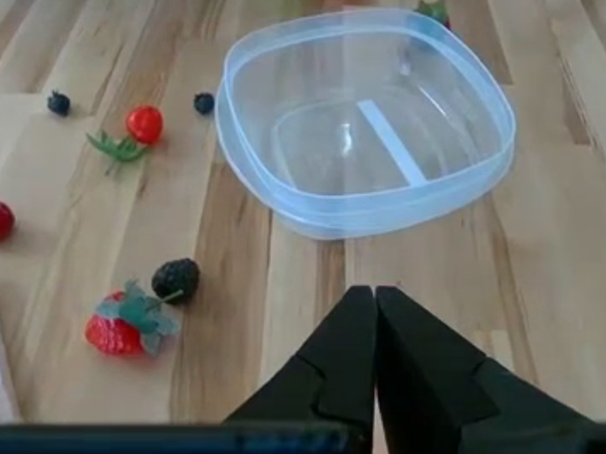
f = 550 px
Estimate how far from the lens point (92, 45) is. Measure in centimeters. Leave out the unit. 44.9
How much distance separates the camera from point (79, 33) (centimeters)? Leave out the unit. 45.9
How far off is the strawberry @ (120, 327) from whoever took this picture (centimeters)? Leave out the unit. 28.0
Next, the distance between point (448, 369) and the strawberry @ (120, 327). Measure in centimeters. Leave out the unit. 23.9
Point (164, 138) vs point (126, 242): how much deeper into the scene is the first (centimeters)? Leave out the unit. 5.2
